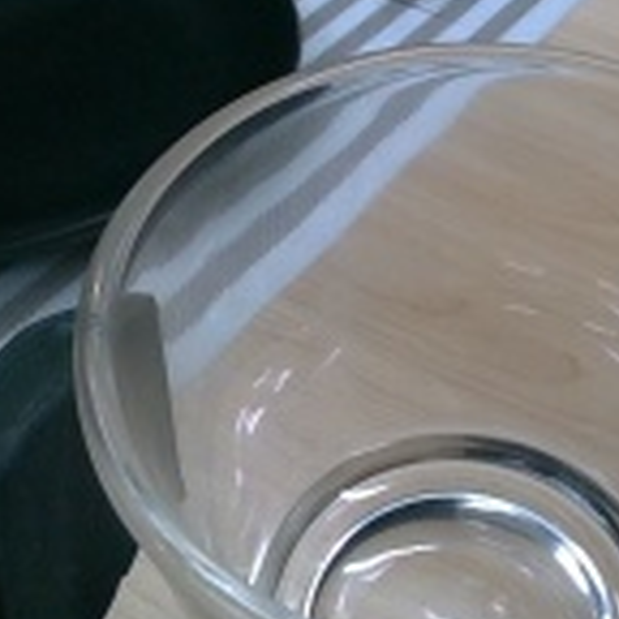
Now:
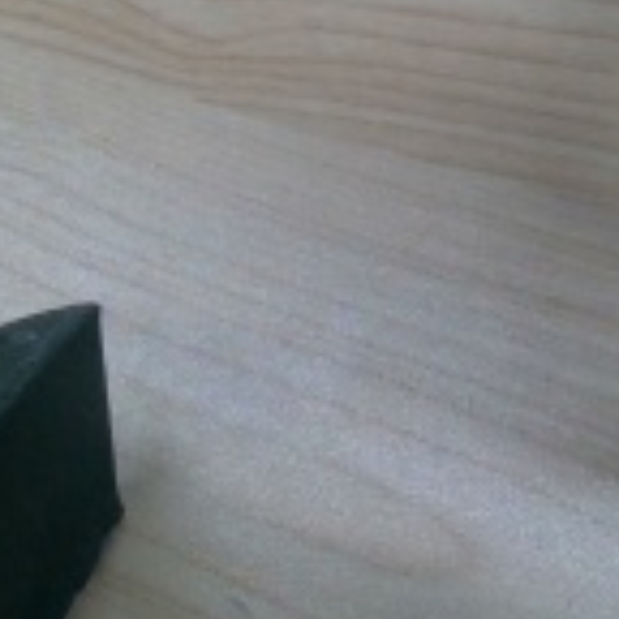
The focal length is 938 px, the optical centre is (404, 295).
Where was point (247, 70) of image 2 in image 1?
out of view
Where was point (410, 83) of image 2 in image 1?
out of view
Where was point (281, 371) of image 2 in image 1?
out of view
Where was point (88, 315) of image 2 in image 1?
on the gripper
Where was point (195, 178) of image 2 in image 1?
out of view
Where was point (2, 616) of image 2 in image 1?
on the gripper
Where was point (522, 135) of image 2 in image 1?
out of view
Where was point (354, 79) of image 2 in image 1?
out of view
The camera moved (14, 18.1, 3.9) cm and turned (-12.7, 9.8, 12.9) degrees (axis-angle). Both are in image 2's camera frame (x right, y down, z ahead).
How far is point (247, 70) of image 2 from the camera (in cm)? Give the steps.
In image 1: out of view, so can't triangulate
Depth ≈ 13.0 cm
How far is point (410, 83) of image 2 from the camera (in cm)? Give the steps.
In image 1: out of view, so can't triangulate
Depth ≈ 12.8 cm
